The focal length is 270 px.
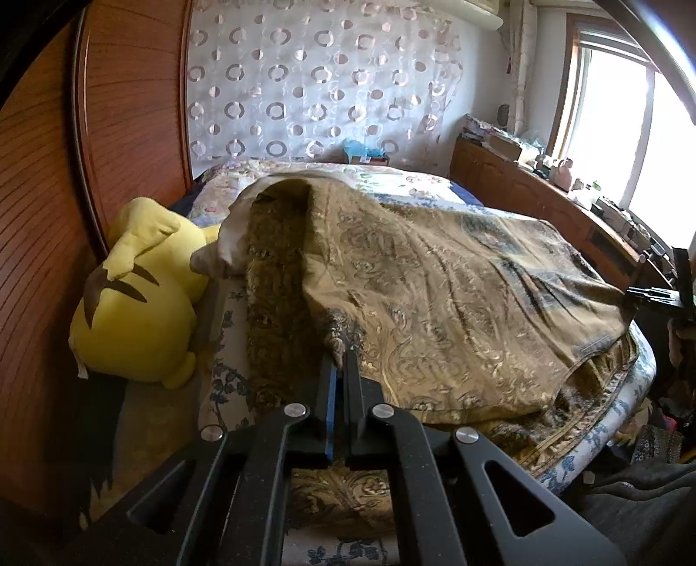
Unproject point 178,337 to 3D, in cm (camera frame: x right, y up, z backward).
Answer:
(-26.7, -7.2, -38.3)

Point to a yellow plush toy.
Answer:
[131, 305]

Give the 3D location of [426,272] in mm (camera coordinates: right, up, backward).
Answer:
(75, 19, -229)

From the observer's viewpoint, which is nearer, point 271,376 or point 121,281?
point 271,376

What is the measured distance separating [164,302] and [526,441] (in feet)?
1.590

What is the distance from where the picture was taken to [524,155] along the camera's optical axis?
1.379 metres

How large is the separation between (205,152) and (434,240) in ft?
6.669

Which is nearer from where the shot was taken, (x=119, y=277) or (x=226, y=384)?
(x=226, y=384)

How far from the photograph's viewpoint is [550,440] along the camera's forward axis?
0.126m

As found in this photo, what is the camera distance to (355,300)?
0.169 metres

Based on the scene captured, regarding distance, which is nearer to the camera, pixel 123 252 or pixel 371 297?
pixel 371 297

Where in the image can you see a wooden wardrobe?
[39,218]

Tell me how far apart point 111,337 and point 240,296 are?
255mm

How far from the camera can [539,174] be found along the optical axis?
4.522 feet

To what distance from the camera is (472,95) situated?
164.6 cm

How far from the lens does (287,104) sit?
155.0 centimetres

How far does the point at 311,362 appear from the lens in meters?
0.176

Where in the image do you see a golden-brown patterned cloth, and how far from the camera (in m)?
[435, 283], 0.222 m

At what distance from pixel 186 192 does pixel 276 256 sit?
3.421ft

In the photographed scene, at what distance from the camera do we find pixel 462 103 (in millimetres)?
1690
